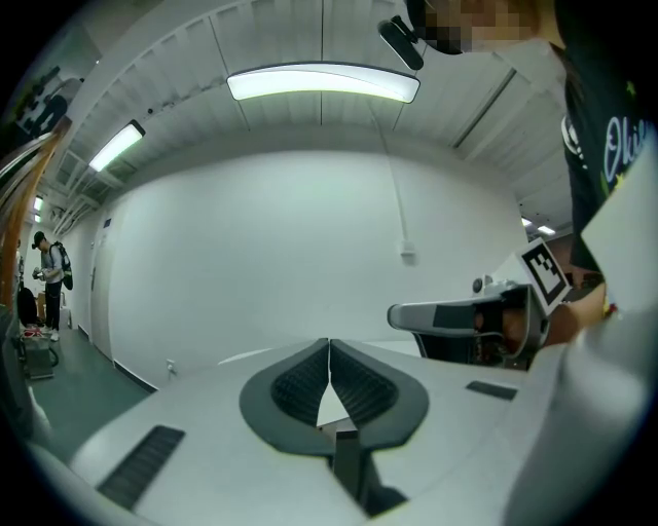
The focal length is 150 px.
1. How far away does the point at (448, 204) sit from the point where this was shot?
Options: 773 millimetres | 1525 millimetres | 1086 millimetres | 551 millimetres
1086 millimetres
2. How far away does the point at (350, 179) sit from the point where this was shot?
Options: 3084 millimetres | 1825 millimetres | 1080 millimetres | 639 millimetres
1080 millimetres
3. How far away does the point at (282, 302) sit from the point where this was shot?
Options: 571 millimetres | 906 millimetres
906 millimetres
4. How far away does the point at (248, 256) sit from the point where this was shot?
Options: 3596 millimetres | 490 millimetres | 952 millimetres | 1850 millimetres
952 millimetres
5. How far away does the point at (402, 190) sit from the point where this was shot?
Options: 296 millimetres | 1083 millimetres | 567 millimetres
1083 millimetres
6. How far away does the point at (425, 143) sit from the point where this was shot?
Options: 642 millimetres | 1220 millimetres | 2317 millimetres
1220 millimetres
